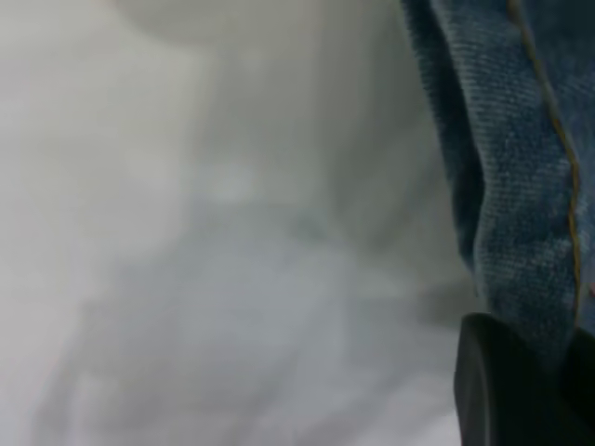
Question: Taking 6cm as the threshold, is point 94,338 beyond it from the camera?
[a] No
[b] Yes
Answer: b

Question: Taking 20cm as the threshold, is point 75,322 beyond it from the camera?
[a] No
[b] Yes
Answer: a

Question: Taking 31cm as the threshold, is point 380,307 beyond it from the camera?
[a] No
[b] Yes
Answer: a

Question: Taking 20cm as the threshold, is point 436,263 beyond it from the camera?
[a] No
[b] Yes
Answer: a

